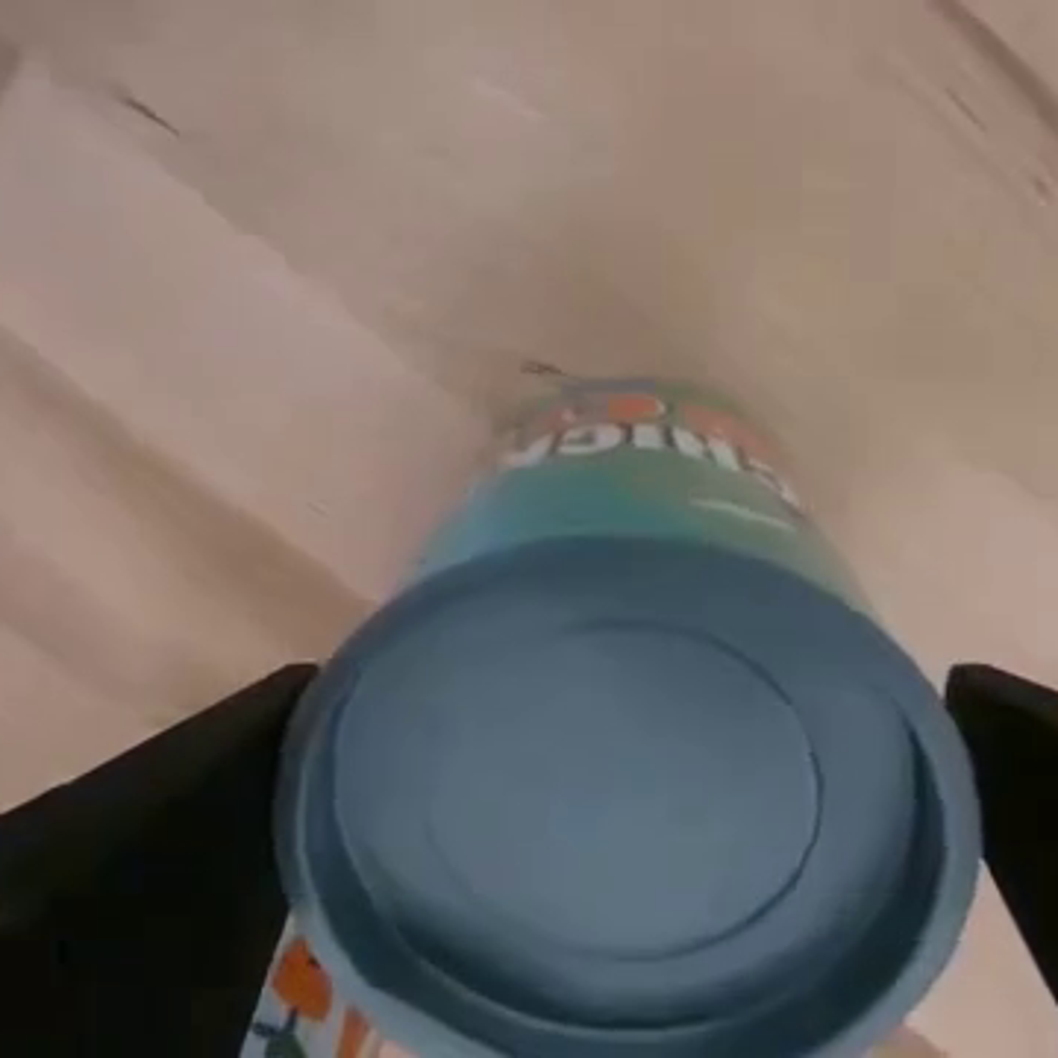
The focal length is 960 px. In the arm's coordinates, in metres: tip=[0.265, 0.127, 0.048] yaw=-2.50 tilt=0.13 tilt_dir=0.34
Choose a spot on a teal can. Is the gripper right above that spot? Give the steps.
Teal can: pixel (642, 777)
Spot straight below the gripper: (653, 697)
Gap right in the image ≈ 0.000 m
Gap up in the image ≈ 0.001 m
Image right, in the arm's axes = (cos(yaw), sin(yaw)) = (cos(-2.50), sin(-2.50)) = (-0.801, -0.598)
Image up, in the arm's axes = (-sin(yaw), cos(yaw)) = (0.598, -0.801)
Move = gap right × image right + gap up × image up = 0.000 × (-0.801, -0.598) + 0.001 × (0.598, -0.801) = (0.001, -0.001) m
New position = tip + move = (0.265, 0.127) + (0.001, -0.001) = (0.266, 0.126) m
Distance to move = √(0.001² + (-0.001)²) = 0.001 m
Lined up (within 0.02 m)? 0.001 < 0.02, so yes
